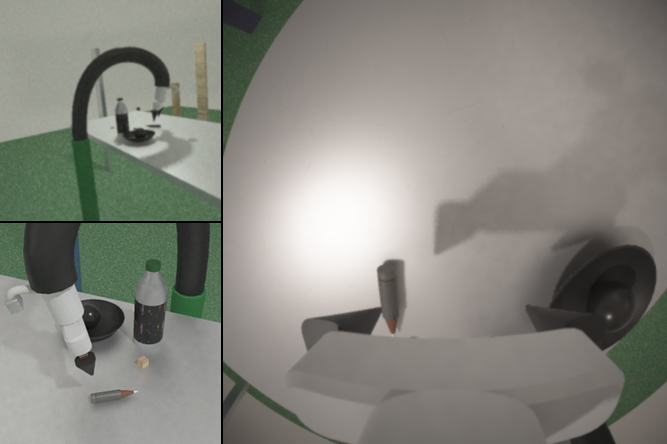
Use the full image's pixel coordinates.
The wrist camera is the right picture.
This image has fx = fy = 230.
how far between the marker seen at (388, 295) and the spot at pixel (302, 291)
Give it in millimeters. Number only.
121
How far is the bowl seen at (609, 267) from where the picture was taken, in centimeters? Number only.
20.8
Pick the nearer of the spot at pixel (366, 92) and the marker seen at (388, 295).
spot at pixel (366, 92)
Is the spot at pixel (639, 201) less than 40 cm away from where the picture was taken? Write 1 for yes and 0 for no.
1
